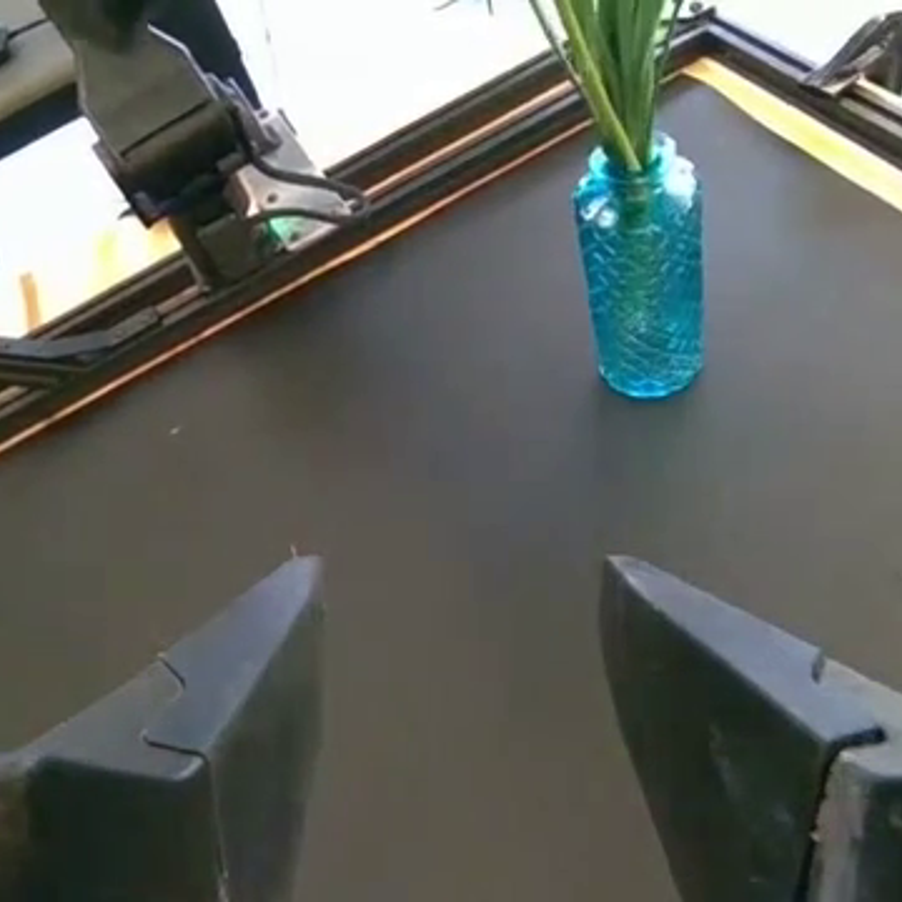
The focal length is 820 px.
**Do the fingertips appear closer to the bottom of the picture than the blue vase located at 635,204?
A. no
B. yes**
B.

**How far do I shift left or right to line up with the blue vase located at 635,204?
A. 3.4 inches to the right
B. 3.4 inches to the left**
A.

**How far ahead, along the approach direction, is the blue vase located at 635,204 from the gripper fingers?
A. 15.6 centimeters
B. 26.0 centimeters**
B.

